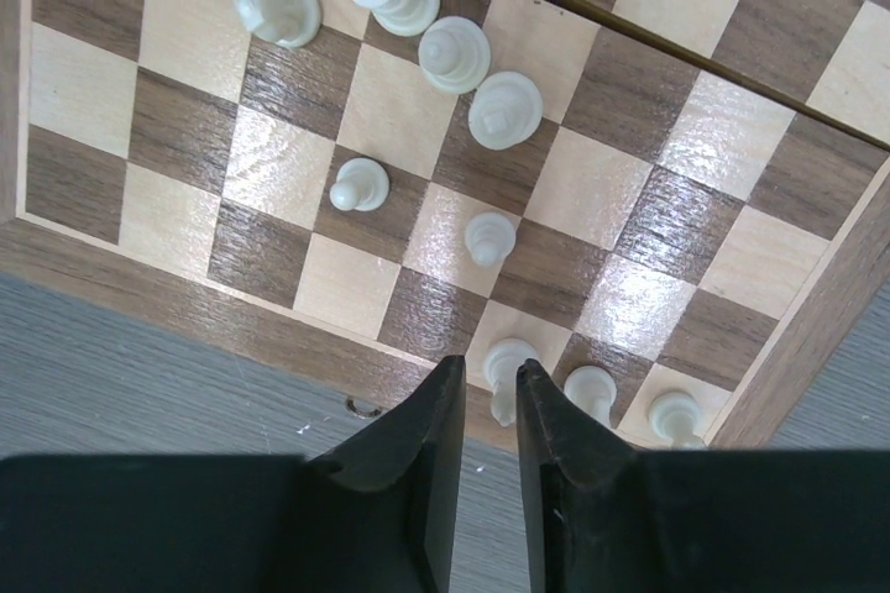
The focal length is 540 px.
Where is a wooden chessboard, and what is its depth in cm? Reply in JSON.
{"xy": [721, 222], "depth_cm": 16.4}
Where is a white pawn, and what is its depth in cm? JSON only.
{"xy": [360, 188], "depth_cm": 14.9}
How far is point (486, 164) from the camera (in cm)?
16.2
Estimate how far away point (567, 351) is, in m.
0.184
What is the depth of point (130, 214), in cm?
17.3
